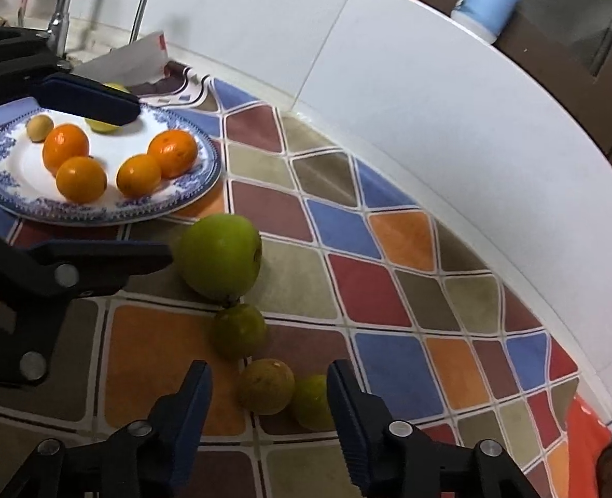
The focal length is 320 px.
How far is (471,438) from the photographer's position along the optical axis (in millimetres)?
192

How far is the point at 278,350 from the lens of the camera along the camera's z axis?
177 millimetres

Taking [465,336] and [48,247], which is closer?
[48,247]

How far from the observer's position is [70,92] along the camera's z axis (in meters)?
0.10

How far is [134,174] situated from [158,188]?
0.03 m

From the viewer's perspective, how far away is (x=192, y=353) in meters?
0.15

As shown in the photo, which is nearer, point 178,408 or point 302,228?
point 178,408

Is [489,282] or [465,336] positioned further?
[489,282]

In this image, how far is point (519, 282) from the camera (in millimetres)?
329

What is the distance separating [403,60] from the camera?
0.30 metres

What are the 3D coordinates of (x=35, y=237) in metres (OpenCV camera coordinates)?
(-0.164, -0.012, 0.145)

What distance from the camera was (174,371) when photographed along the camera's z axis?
0.454 feet

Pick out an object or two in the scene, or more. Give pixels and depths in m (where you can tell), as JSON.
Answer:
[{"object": "yellow-green fruit", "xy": [103, 126]}, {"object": "tap", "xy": [63, 2]}, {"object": "large green apple", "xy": [221, 256], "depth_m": 0.158}, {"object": "colourful checkered cloth", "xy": [388, 246], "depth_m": 0.325}, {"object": "blue-patterned plate", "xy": [21, 200], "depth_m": 0.144}, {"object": "small brown fruit", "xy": [38, 128], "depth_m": 0.189}]

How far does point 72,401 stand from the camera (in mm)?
101

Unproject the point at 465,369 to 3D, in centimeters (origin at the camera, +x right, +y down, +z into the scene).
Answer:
(14.5, 10.2, 24.6)

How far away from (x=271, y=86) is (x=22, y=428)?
0.42 metres

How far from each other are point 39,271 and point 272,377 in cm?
10.8

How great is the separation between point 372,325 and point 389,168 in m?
0.20
